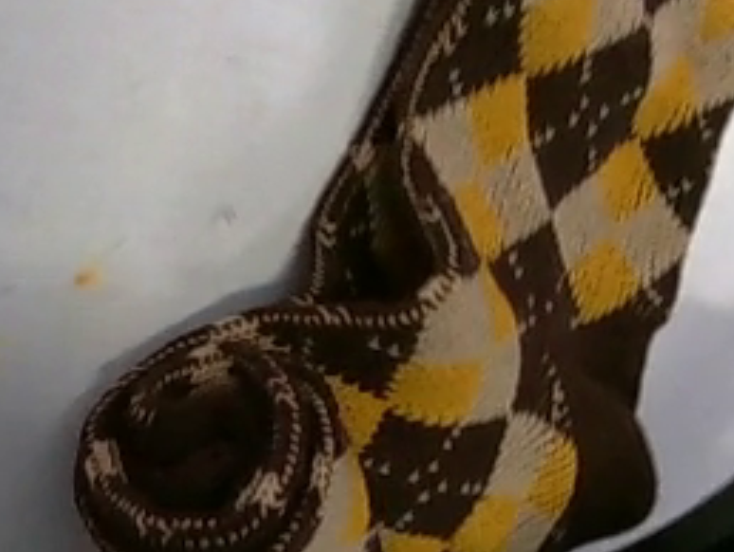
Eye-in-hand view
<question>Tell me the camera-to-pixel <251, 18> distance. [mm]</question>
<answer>That's 146 mm.</answer>
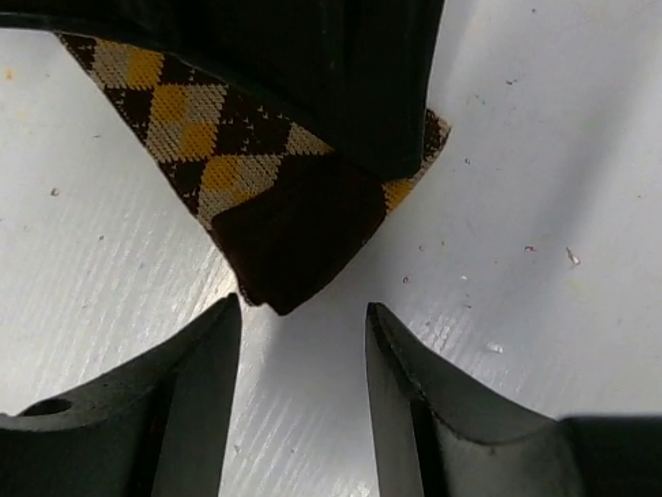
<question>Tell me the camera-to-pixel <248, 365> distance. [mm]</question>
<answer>That's 188 mm.</answer>
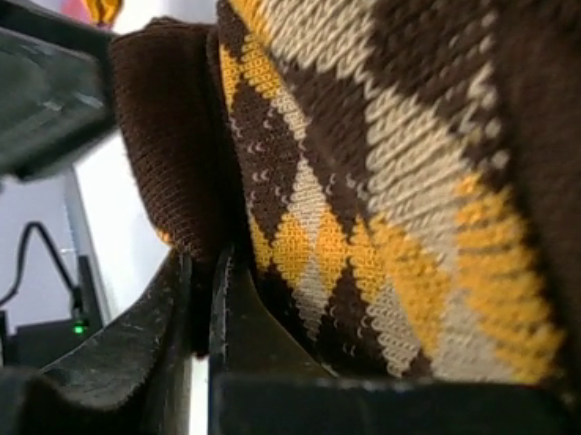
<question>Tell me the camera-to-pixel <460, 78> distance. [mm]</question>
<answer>That's 62 mm.</answer>
